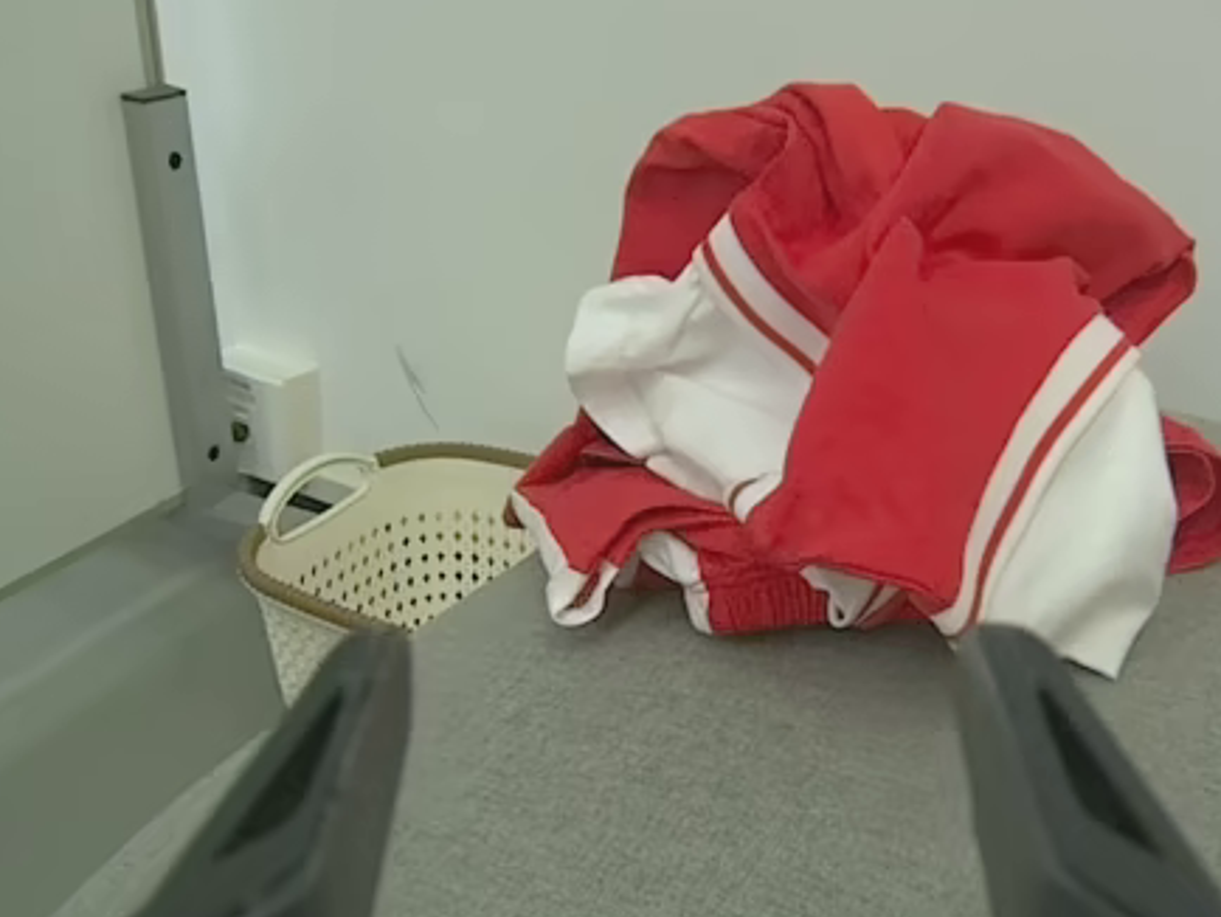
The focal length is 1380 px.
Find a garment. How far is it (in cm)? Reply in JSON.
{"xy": [876, 378], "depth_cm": 32.2}
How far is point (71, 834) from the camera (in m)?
0.769
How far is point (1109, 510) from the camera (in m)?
0.341
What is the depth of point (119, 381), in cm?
88.5
